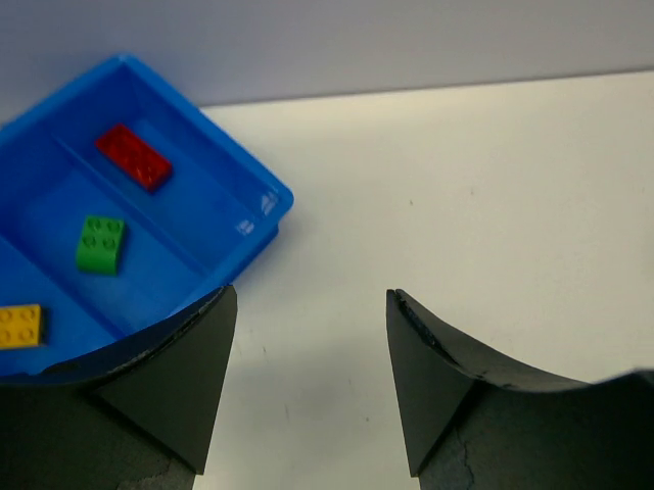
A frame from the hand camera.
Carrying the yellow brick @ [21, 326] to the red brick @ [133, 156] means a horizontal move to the right in the frame.
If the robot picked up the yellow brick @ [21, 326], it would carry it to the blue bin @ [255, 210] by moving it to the right in the frame.
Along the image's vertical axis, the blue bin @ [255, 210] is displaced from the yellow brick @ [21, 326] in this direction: up.
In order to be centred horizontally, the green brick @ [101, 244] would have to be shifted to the right.
